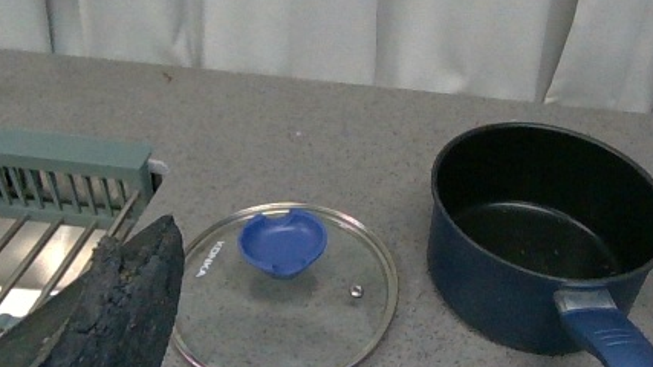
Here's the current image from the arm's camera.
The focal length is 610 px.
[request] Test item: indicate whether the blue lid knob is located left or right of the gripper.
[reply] Left, that's it.
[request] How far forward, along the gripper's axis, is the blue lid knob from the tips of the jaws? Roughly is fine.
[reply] Still 253 millimeters.
